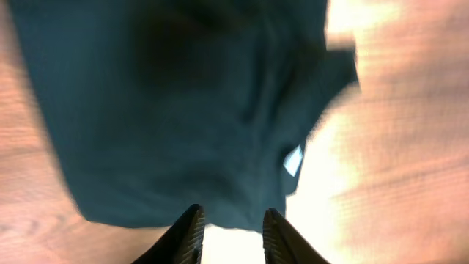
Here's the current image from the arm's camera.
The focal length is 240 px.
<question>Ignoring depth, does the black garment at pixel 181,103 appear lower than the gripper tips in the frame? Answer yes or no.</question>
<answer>No.</answer>
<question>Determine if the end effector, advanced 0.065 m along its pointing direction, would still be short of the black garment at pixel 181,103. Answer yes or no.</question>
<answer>yes</answer>
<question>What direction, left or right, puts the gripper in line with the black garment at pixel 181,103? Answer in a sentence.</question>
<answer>Aligning the TCP with the black garment at pixel 181,103 requires a shift to the left.</answer>
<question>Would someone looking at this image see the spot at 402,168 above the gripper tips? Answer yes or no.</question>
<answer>Yes.</answer>
